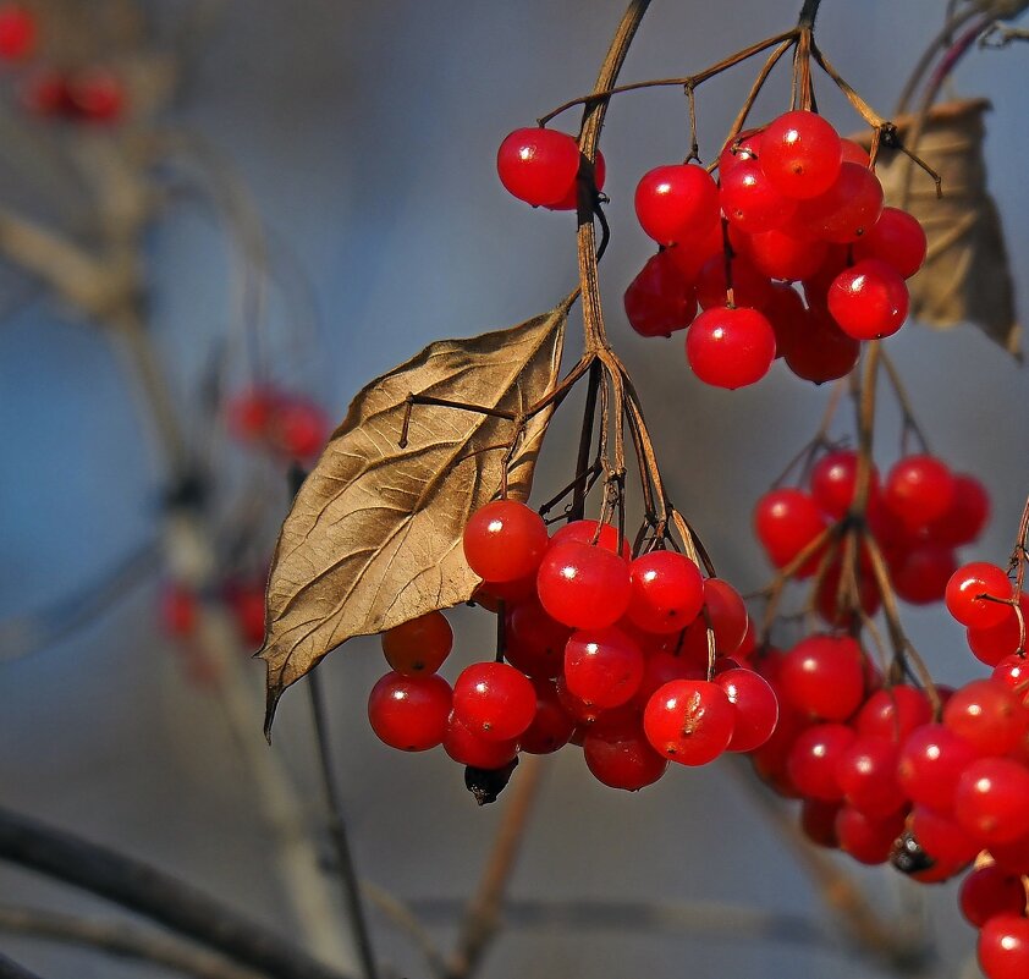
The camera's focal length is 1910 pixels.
Along its longest axis, the dried brown leaf at pixel x=406, y=495 measures 54 mm.
Measured end to end, the cluster of red berries at pixel x=581, y=658 is approximately 40 mm.
The depth of the ripe red fruit at pixel x=689, y=721 is 186 mm.
